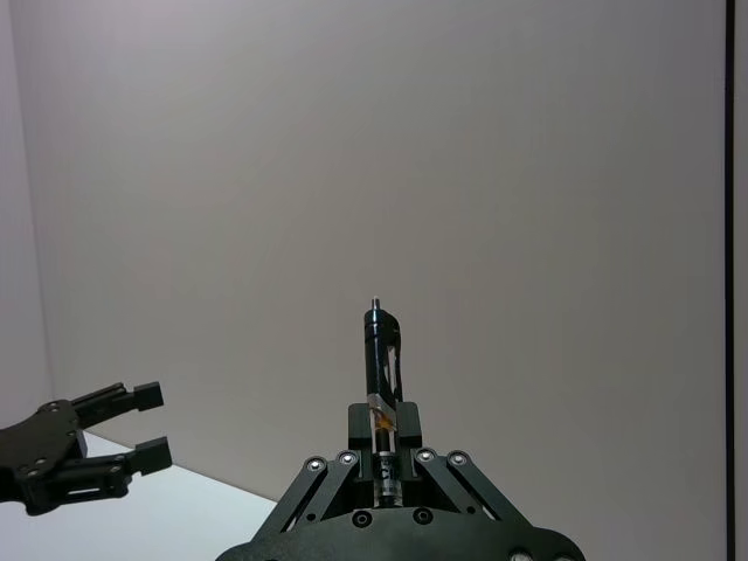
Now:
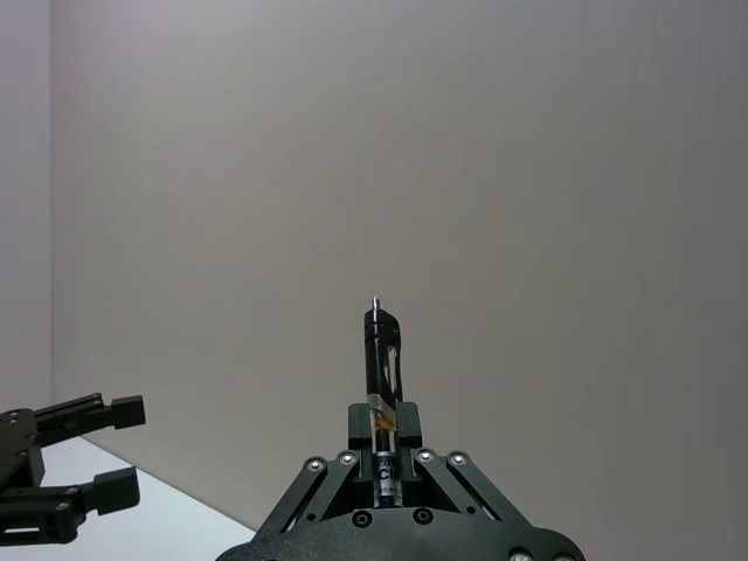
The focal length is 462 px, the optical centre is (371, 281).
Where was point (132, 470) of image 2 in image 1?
[164, 439]
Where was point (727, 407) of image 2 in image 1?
[631, 351]
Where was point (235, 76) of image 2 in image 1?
[208, 88]
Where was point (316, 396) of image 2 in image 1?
[305, 373]
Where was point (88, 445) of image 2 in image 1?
[93, 436]
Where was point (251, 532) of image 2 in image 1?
[257, 497]
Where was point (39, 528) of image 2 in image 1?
[98, 488]
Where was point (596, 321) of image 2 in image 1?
[532, 292]
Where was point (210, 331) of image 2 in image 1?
[204, 323]
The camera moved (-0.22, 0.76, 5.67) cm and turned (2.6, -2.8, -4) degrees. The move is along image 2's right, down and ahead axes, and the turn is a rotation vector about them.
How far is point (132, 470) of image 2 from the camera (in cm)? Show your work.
Same point in image 1: (164, 439)
Lens distortion: small
With the camera's turn undone = (164, 439) rotated by (-2.6, 2.8, 4) degrees = (176, 445)
Parallax in x = 176 - 132 = 44 px
Pixels from centre = 176 - 371 = -195 px
Depth = (focal length × move right - pixels from centre × move ahead) / parallax = (462 × (-0.22) - (-195) × 5.67) / 44 = (-101.64 - (-1105.65)) / 44 = 1004.01 / 44 = 22.8 cm
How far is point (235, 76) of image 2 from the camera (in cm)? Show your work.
Same point in image 1: (208, 88)
Lens distortion: small
With the camera's turn undone = (208, 88) rotated by (-2.6, 2.8, 4) degrees = (248, 105)
Parallax in y = 105 - 76 = 29 px
Pixels from centre = 105 - 281 = -176 px
Depth = (focal length × move down - pixels from centre × move ahead) / parallax = (462 × 0.76 - (-176) × 5.67) / 29 = (351.12 - (-997.92)) / 29 = 1349.04 / 29 = 46.5 cm
